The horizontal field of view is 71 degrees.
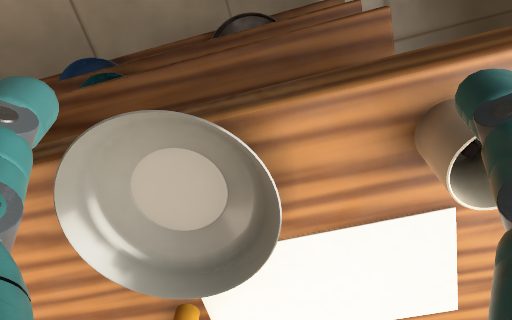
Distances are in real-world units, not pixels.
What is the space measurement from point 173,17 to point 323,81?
96.2 centimetres

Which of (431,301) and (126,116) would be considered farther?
(431,301)

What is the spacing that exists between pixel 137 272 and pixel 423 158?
359mm

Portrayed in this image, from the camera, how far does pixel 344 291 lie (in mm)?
503

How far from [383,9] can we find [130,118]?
0.50m

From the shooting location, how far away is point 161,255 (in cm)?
46.0

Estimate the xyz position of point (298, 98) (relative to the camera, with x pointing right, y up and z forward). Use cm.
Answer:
(4.5, 6.6, 38.8)

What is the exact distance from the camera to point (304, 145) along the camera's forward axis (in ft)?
1.34

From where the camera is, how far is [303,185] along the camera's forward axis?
0.43 metres

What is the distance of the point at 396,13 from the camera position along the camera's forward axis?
1194 millimetres

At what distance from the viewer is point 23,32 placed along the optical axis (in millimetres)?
1247

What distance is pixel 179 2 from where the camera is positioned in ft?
3.92

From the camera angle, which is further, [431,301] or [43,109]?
[431,301]

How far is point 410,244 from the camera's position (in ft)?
1.52

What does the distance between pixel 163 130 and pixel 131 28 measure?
99.8 centimetres

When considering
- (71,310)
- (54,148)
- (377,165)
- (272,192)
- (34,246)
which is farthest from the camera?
(71,310)

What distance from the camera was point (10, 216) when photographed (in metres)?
0.07

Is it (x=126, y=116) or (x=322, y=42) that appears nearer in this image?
(x=126, y=116)

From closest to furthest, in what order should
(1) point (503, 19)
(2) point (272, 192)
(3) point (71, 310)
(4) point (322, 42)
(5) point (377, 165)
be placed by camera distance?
(2) point (272, 192), (5) point (377, 165), (3) point (71, 310), (4) point (322, 42), (1) point (503, 19)

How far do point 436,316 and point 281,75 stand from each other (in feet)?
1.55

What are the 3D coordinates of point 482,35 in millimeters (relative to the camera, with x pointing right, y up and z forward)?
(255, 140, 407)

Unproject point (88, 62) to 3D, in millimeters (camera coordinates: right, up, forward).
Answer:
(-494, 287, 1068)

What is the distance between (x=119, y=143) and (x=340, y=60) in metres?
0.45
